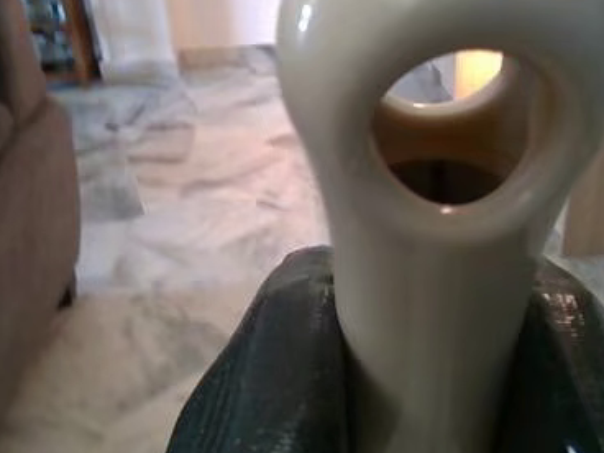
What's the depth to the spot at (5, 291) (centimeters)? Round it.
About 107 centimeters
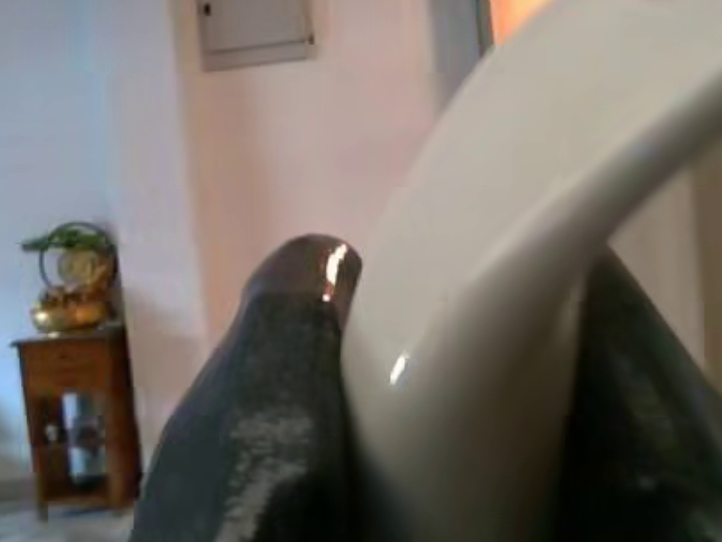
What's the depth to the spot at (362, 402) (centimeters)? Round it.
About 7 centimeters
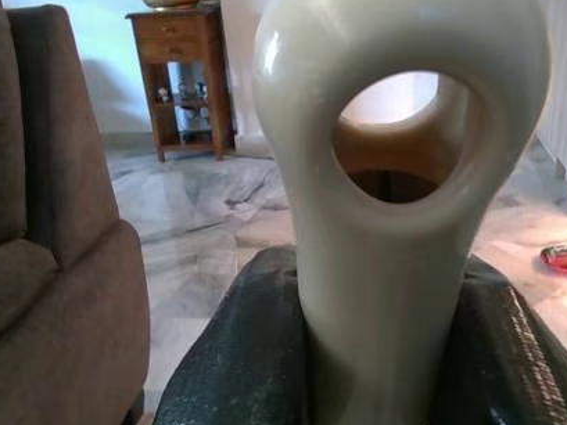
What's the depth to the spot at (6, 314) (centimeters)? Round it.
About 80 centimeters
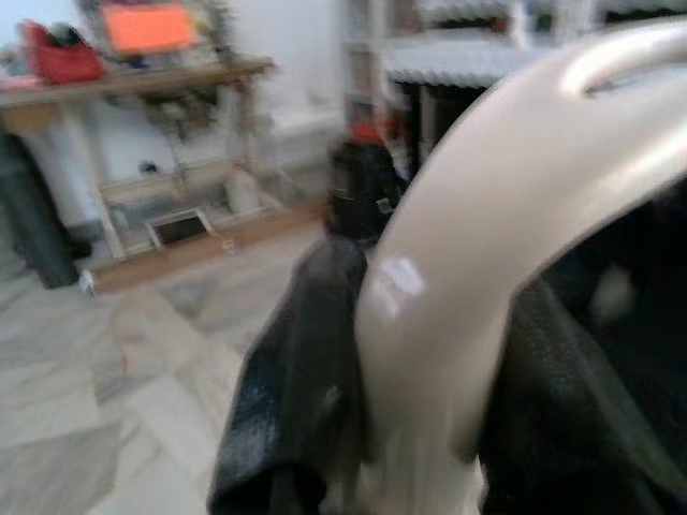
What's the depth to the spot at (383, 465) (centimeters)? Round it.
About 7 centimeters
